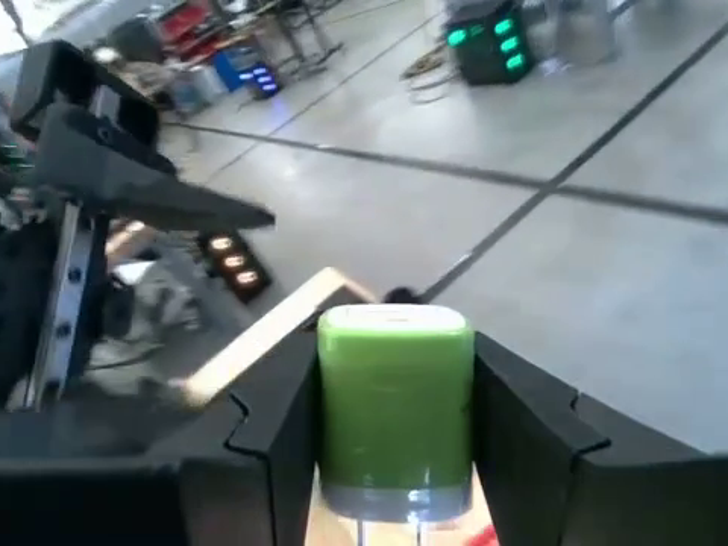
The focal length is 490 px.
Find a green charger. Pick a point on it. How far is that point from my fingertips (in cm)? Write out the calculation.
Where the fingertips would meet: at (396, 354), depth ≈ 10.9 cm
Green charger: at (396, 349), depth ≈ 8.6 cm
Ahead = object depth - fingertip depth = 8.6 - 10.9 = -2.3 cm
Right of the fingertips ≈ -0.2 cm
Down from the fingertips ≈ -0.5 cm
Total distance = √(ahead² + right² + down²) = √((-2.3)² + (-0.2)² + (-0.5)²) = 2.4 cm
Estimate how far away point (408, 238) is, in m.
2.442
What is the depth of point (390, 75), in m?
4.621
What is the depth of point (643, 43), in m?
2.823
